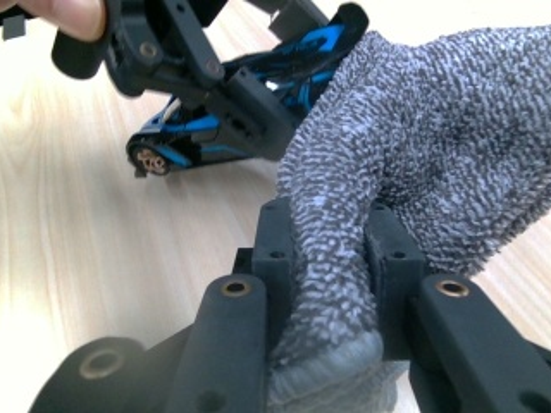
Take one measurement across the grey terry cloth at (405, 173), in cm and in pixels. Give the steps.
Physical size ≈ 6.7 cm
Edge pixels: (319, 100), (496, 250)
Size in the image = √((496 − 319)² + (250 − 100)²) = 232 px
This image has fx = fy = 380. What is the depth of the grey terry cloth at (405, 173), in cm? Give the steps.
Depth = focal length × physical size ÷ size in the image = 380 × 6.7 ÷ 232 = 11.0 cm
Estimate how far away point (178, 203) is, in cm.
23.3
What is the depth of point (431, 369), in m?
0.066
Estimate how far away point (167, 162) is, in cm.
20.0
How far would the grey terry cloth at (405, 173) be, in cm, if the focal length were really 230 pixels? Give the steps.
Depth = focal length × physical size ÷ size in the image = 230 × 6.7 ÷ 232 = 6.6 cm
